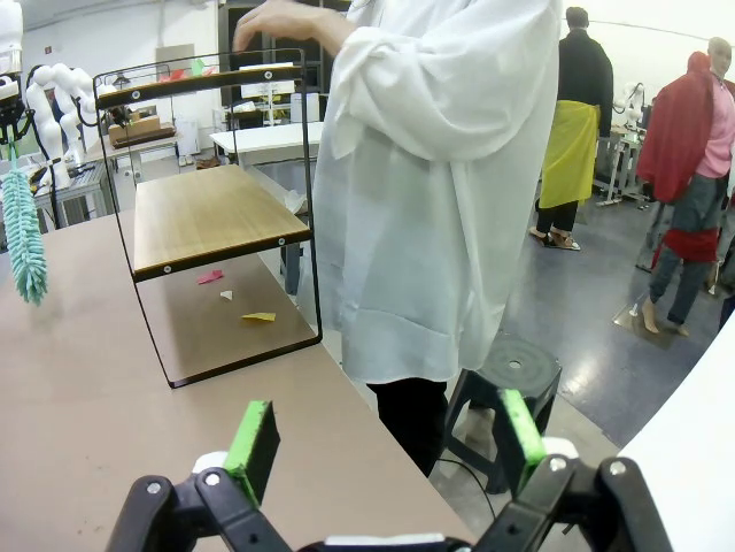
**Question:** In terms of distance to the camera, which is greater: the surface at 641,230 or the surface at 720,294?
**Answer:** My answer is the surface at 641,230.

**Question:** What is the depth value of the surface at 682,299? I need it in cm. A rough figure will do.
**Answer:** 175 centimetres, roughly.

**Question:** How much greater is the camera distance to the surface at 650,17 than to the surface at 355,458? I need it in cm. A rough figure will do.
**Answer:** by 307 centimetres

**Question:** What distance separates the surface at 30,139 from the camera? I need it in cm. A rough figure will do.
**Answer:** 222 centimetres.

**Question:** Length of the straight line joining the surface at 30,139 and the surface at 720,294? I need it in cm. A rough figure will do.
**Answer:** It's about 518 centimetres.

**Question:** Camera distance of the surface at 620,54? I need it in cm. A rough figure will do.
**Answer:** The depth is 402 centimetres.

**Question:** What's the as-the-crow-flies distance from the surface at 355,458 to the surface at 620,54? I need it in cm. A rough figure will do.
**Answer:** Close to 584 centimetres.

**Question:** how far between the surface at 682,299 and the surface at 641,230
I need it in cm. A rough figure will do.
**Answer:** Just about 171 centimetres.

